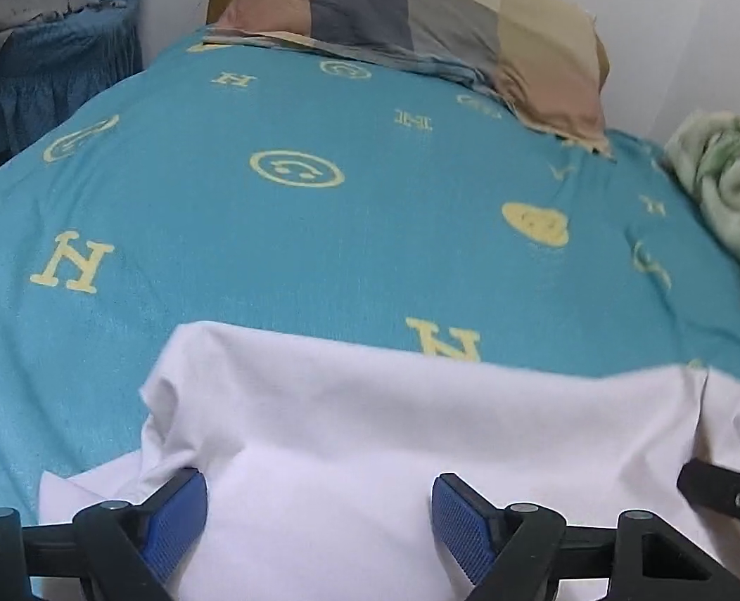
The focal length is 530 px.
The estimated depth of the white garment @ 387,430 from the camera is 17.2 centimeters.
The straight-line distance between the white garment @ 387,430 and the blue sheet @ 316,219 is 20.4 centimeters.
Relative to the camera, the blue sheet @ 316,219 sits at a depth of 34.7 centimeters.
